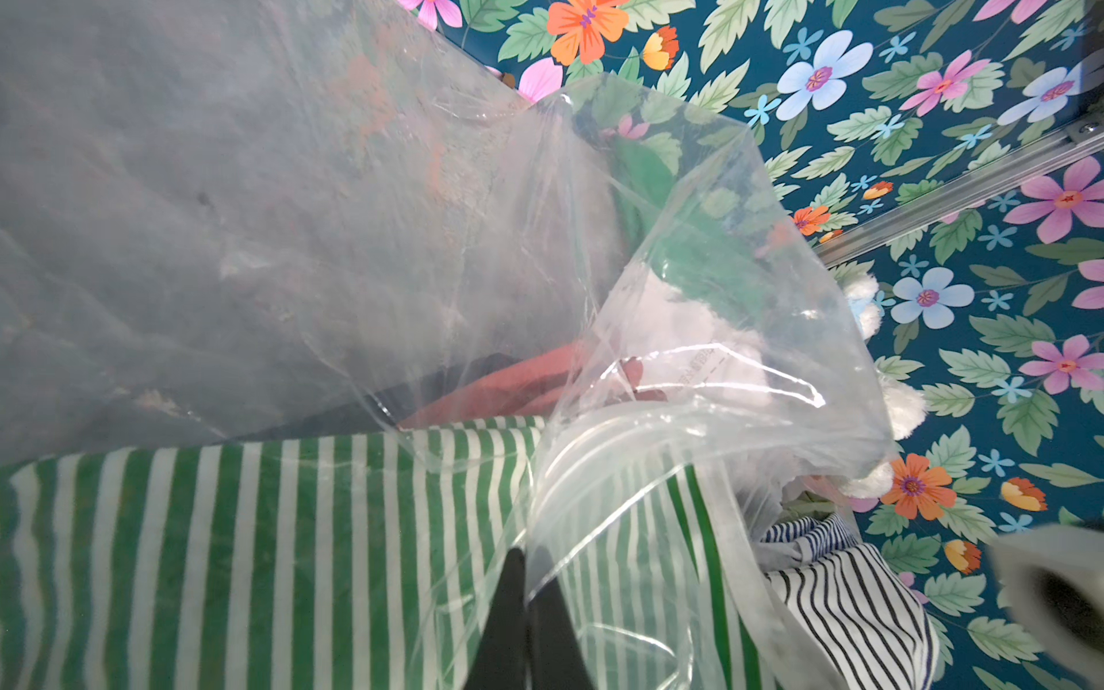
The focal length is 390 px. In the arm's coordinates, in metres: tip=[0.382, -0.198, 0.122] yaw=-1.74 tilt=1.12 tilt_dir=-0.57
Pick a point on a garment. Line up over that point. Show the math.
Garment: pixel (845, 595)
Spot straight below the gripper: (385, 569)
Offset right in the picture ~ 0.370 m
Offset up in the picture ~ -0.019 m
Picture right, in the arm's axes = (cos(yaw), sin(yaw)) = (cos(-1.74), sin(-1.74)) = (-0.168, -0.986)
Picture up, in the arm's axes = (-sin(yaw), cos(yaw)) = (0.986, -0.168)
Move = offset right * picture right + offset up * picture up = 0.370 * (-0.168, -0.986) + (-0.019) * (0.986, -0.168) = (-0.081, -0.362) m
New position = tip + move = (0.382, -0.198) + (-0.081, -0.362) = (0.301, -0.560) m
Distance to move = sqrt((-0.081)**2 + (-0.362)**2) = 0.371 m
Lined up already (within 0.02 m)? 0.371 >= 0.02, so no
